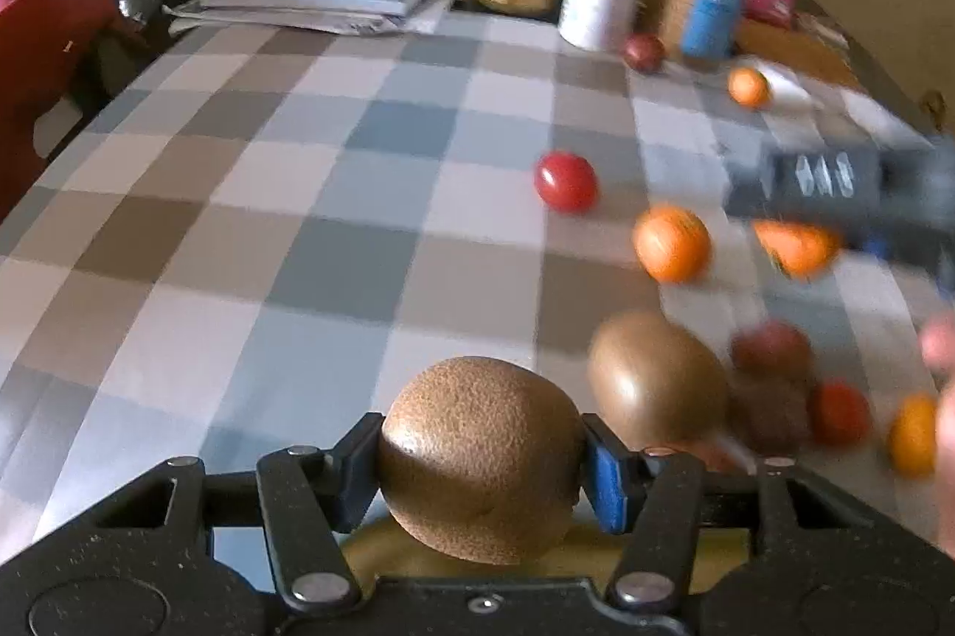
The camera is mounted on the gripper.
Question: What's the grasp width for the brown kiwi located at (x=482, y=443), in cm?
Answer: The real-world width of the brown kiwi located at (x=482, y=443) is close to 4.8 centimeters.

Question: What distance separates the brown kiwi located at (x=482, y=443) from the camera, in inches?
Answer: The brown kiwi located at (x=482, y=443) lies at roughly 4.7 inches from the camera.

